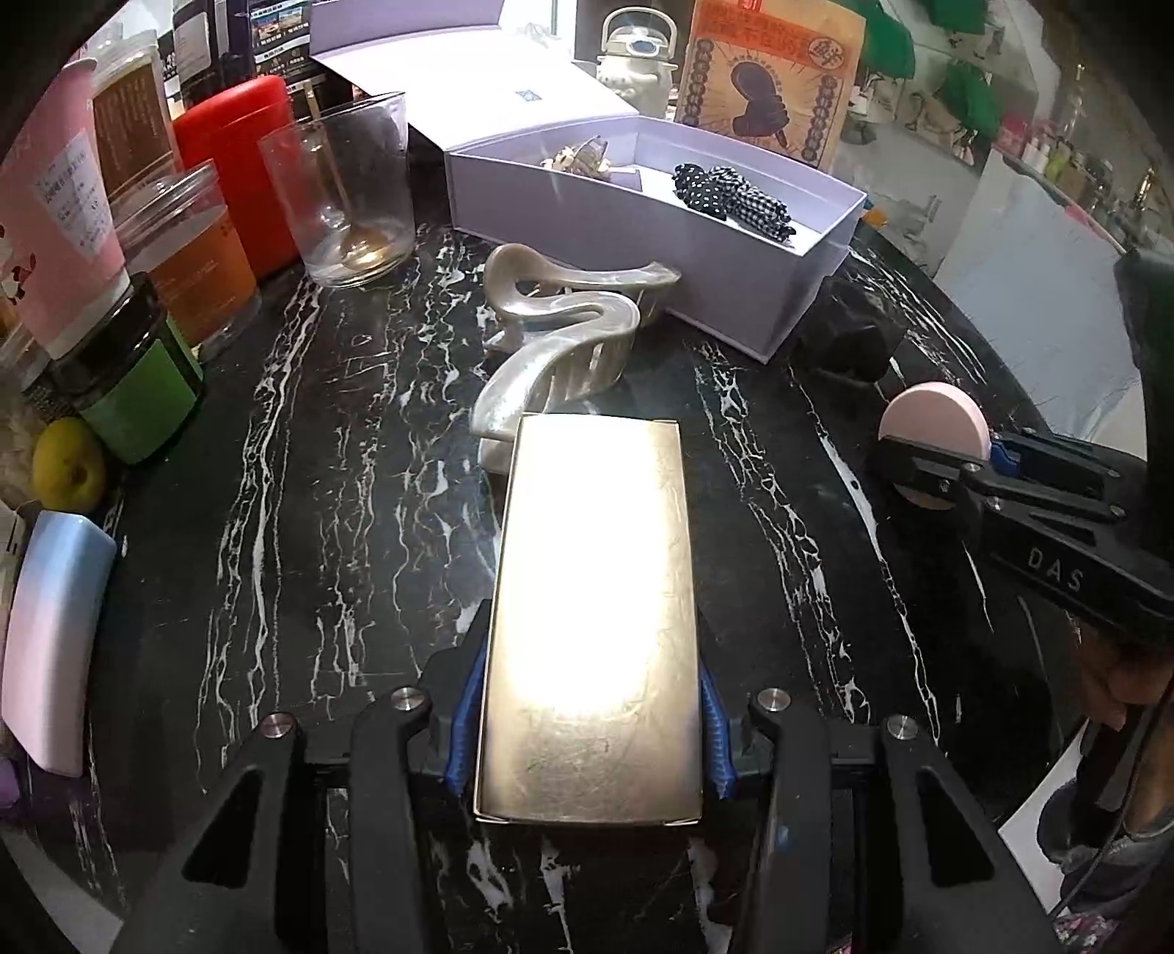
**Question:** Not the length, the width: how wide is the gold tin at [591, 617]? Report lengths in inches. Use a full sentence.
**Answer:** Measured across, the gold tin at [591, 617] comes to 1.7 in.

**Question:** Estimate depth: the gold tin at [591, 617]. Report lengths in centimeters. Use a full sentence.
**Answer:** Along the camera's viewing axis, the gold tin at [591, 617] is 9.2 cm out.

